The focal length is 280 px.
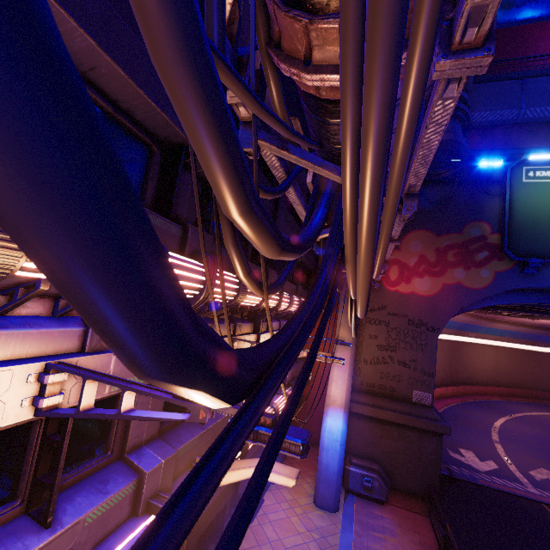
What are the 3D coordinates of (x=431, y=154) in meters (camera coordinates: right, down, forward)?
(1.83, -1.41, 3.22)

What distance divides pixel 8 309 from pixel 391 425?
17313 millimetres

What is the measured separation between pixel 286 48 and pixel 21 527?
6.37 meters

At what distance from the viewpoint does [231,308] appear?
844 cm

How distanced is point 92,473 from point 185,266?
3.85 metres

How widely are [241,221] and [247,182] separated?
222 mm

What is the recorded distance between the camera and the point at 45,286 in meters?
3.00

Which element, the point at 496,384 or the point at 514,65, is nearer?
the point at 514,65

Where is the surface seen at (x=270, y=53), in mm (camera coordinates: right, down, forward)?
(-44, -2059, 2559)

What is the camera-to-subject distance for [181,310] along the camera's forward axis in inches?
23.4

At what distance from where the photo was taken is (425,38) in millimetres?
1360

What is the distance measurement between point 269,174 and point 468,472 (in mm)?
22606

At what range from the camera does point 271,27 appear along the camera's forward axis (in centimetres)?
244

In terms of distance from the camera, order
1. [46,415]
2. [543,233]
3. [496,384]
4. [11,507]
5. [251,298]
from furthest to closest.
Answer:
[496,384] → [543,233] → [251,298] → [11,507] → [46,415]

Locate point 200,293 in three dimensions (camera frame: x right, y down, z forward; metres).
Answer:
(-1.46, 0.36, 5.41)

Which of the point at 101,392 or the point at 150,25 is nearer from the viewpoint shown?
the point at 150,25

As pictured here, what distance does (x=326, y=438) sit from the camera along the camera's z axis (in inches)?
507

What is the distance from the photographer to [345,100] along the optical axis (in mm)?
1478

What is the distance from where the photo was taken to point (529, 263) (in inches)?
558

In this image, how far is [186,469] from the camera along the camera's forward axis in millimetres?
6434

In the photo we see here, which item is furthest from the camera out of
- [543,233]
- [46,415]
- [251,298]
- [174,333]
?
[543,233]

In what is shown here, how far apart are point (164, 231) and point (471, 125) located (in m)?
22.5

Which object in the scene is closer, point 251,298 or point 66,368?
point 66,368
